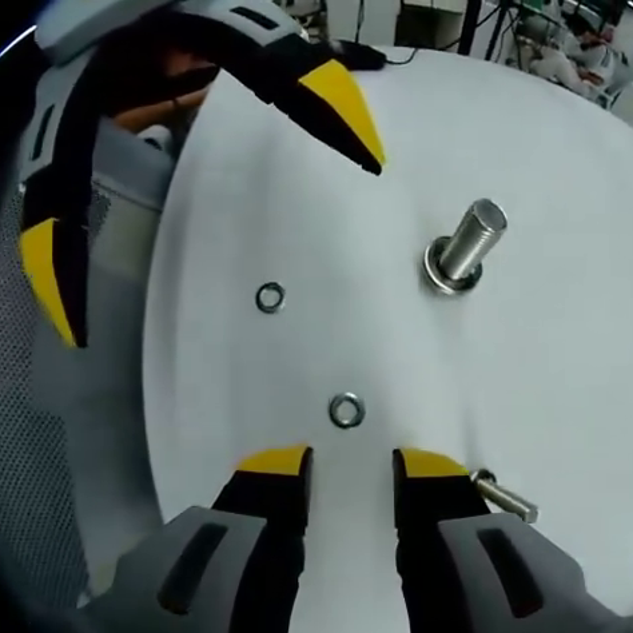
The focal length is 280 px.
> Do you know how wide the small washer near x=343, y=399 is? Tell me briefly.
I'd say 1.9 centimetres.
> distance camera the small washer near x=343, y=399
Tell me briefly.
Somewhere near 15.0 centimetres.
